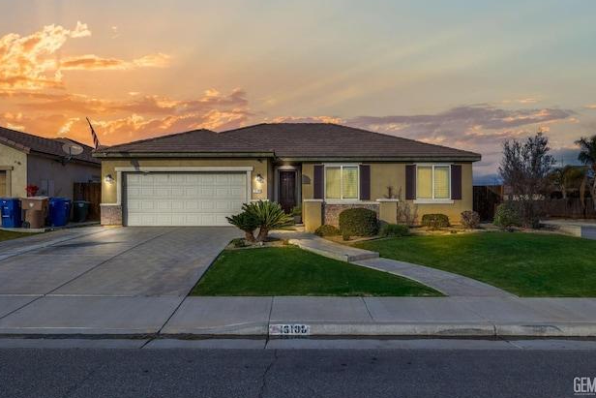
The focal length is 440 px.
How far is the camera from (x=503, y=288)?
9.02 m

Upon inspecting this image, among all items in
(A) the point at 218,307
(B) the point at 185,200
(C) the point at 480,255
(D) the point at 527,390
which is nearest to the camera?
(D) the point at 527,390

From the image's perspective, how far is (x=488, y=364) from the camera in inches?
207

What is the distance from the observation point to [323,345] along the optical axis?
6.00 metres

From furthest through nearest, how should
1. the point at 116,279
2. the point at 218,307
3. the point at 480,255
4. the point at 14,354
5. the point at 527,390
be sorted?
the point at 480,255 → the point at 116,279 → the point at 218,307 → the point at 14,354 → the point at 527,390

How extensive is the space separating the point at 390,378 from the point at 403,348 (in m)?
1.14

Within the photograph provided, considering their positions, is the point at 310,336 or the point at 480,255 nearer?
the point at 310,336

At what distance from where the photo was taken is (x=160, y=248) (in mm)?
13179

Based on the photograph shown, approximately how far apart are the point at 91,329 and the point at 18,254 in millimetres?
7453

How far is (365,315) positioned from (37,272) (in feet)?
25.4

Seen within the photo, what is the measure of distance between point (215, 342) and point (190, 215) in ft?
42.8

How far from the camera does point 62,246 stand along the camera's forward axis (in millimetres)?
13464

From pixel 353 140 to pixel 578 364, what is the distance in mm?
17133

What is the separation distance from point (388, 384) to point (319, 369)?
84 centimetres

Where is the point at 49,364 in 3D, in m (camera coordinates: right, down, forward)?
(-2.97, 1.98, 5.25)

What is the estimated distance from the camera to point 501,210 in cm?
1811

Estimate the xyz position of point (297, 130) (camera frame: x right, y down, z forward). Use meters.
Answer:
(-0.02, -3.86, 24.53)

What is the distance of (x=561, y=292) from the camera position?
28.4 feet

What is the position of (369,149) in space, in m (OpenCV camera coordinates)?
(3.28, -2.27, 20.07)

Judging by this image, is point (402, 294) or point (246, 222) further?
point (246, 222)

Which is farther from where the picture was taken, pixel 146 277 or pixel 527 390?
pixel 146 277

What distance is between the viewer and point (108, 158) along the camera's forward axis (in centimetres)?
1875

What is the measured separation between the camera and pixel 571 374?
496 cm
